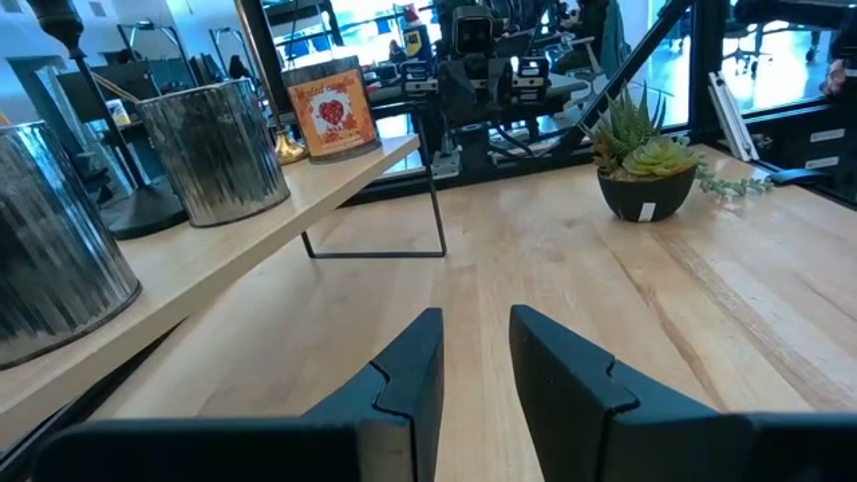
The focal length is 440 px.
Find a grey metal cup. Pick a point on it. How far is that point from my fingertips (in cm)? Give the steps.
Where the fingertips would meet: at (472, 321), depth ≈ 11.0 cm
Grey metal cup: at (204, 121), depth ≈ 27.1 cm
Forward = object depth − fingertip depth = 27.1 − 11.0 = 16.1 cm
Right of the fingertips ≈ -15.4 cm
Down from the fingertips ≈ -9.8 cm
Distance = √(forward² + right² + down²) = √(16.1² + (-15.4)² + (-9.8)²) = 24.3 cm
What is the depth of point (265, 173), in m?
0.306
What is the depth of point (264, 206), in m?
0.307
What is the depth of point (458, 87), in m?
0.514
